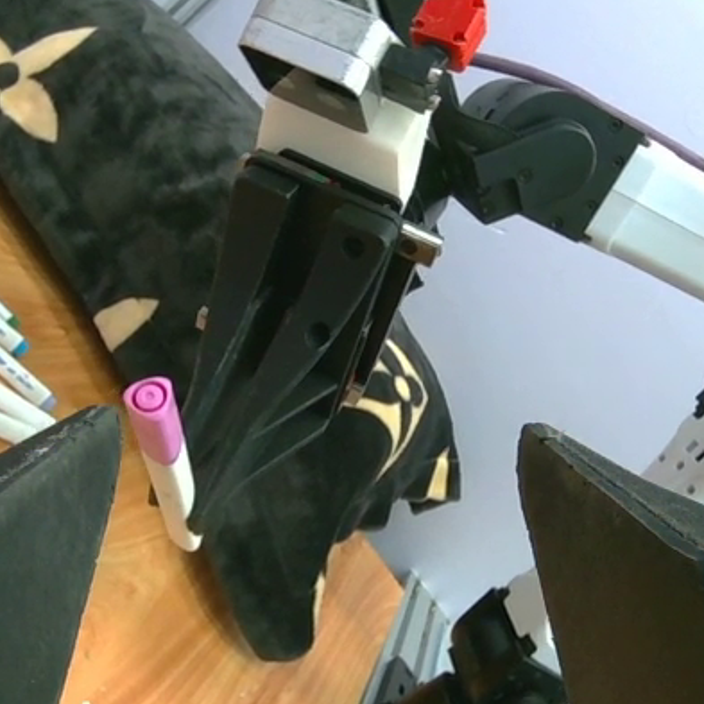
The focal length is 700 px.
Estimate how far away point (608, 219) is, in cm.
33.3
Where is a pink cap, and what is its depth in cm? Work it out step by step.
Location: (151, 400)
Edges: (135, 429), (178, 415)
Size in the image = sqrt((178 - 135)^2 + (429 - 415)^2) = 45 px
Real size ≈ 1.2 cm
Depth = focal length * real size / size in the image = 700 * 1.2 / 45 = 18.7 cm
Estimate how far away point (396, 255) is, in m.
0.253
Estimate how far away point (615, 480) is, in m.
0.106
